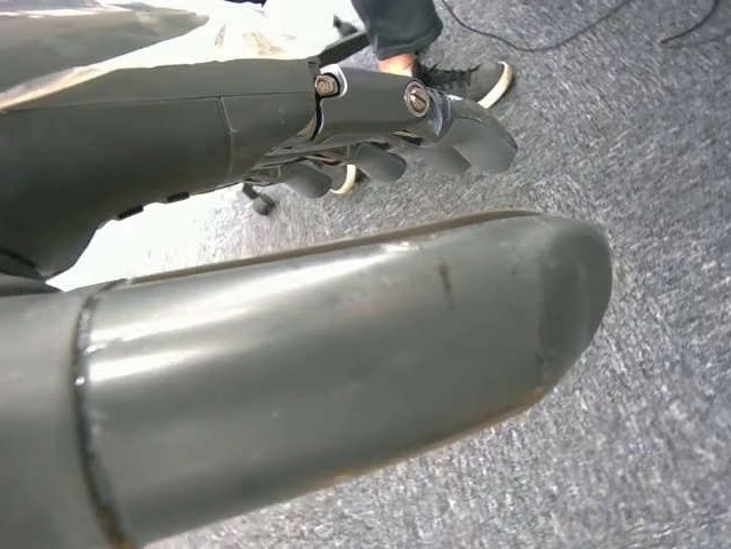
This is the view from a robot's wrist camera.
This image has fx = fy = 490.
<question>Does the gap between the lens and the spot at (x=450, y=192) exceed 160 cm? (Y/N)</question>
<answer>N</answer>
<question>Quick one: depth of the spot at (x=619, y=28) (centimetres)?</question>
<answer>84.4 cm</answer>
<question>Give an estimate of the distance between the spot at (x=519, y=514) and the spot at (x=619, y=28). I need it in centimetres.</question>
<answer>81.2 cm</answer>
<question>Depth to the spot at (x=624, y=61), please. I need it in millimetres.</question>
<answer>808 mm</answer>
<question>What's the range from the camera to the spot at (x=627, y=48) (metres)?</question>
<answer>0.814 m</answer>
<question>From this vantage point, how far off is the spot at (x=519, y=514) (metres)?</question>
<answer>0.622 m</answer>
